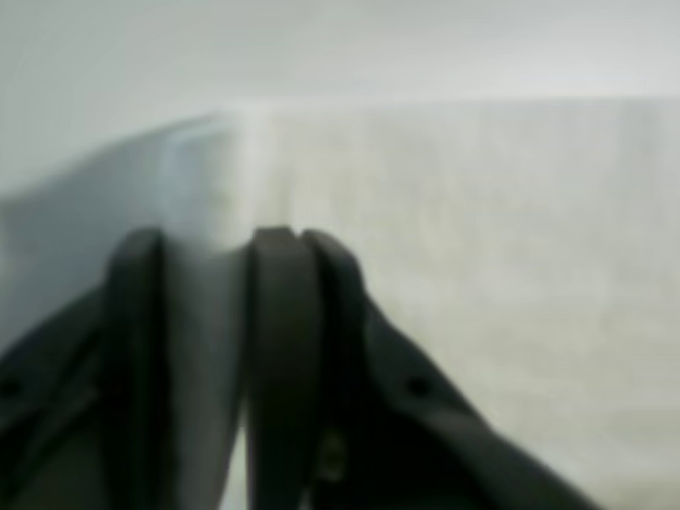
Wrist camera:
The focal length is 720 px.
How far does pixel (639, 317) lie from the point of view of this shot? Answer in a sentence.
Along the camera's viewing axis, pixel (639, 317) is 5.9in out.
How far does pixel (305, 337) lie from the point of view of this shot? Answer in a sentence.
Along the camera's viewing axis, pixel (305, 337) is 3.6in out.
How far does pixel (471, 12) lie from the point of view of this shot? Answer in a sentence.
Along the camera's viewing axis, pixel (471, 12) is 5.5in out.
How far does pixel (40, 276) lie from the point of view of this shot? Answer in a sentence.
Along the camera's viewing axis, pixel (40, 276) is 4.3in out.
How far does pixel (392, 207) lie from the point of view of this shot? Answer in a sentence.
Along the camera's viewing axis, pixel (392, 207) is 5.3in out.
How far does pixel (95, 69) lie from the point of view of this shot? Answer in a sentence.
Along the camera's viewing axis, pixel (95, 69) is 4.5in out.
